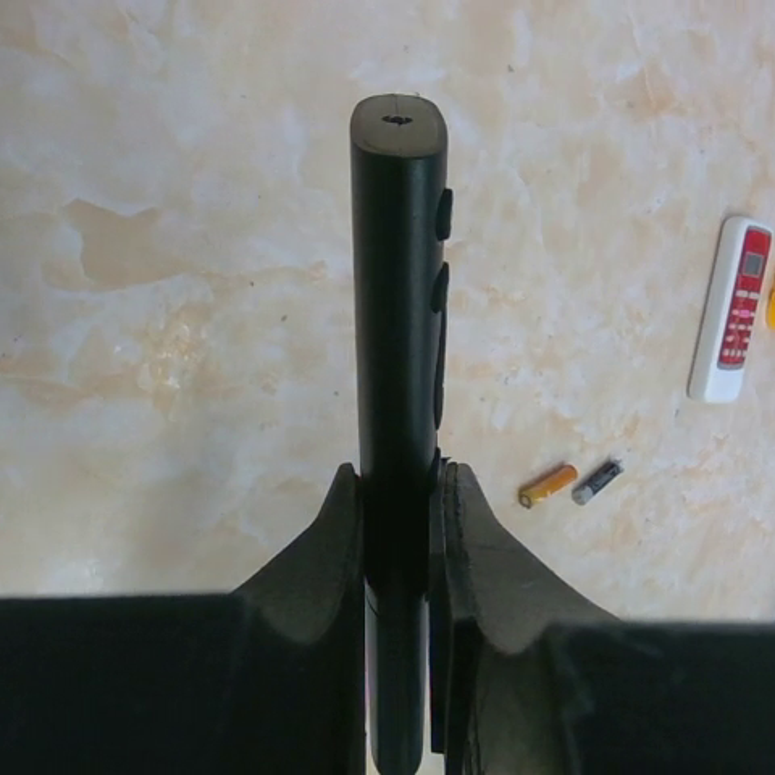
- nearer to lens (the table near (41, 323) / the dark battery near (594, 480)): The table
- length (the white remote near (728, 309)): 13.4 cm
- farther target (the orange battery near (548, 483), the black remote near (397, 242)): The orange battery
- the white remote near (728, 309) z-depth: 49.2 cm
